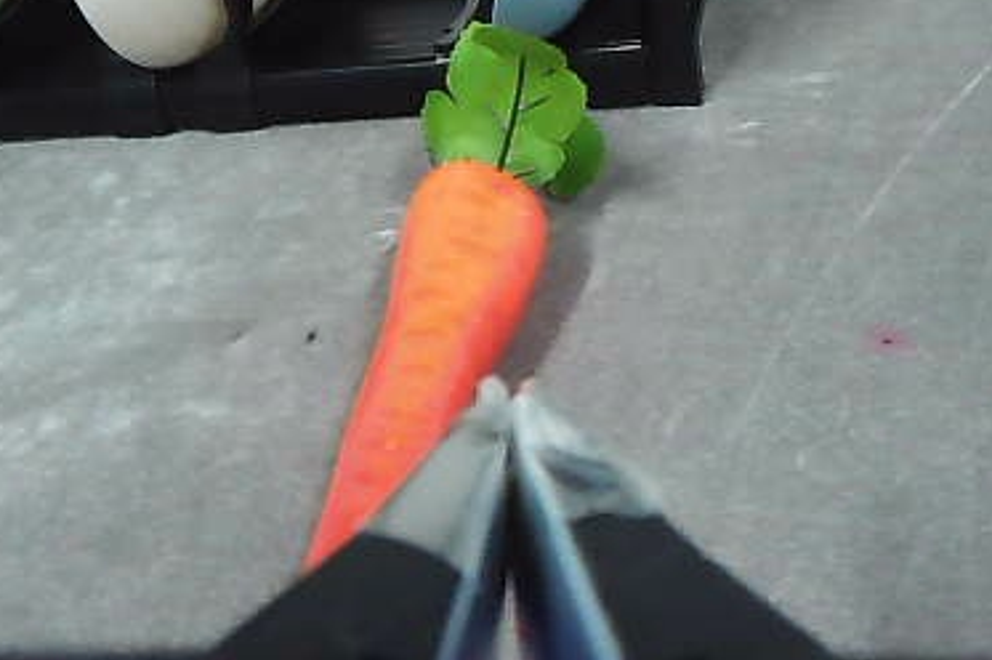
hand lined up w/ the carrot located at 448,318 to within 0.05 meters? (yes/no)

no

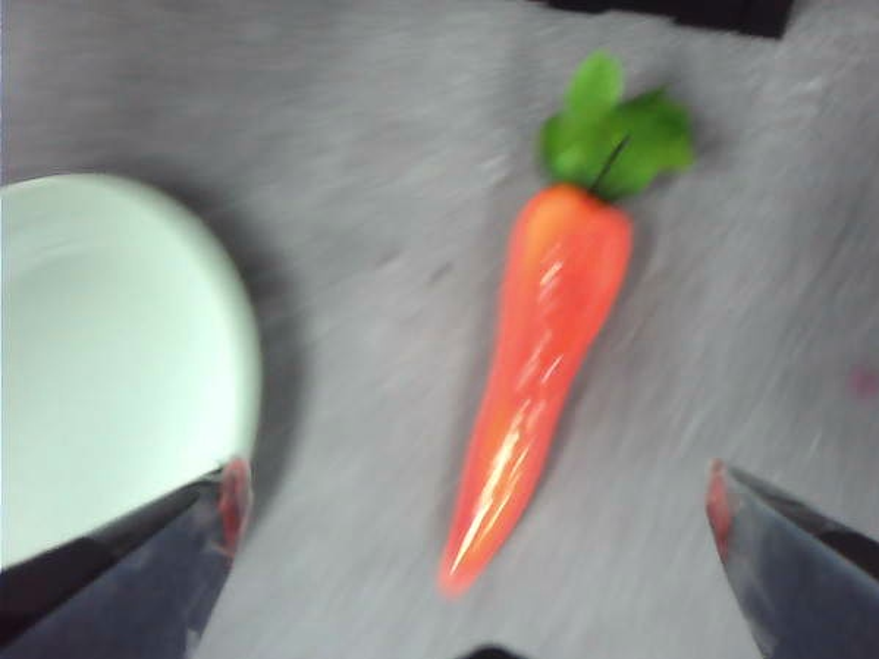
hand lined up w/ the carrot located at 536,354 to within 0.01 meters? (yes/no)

no

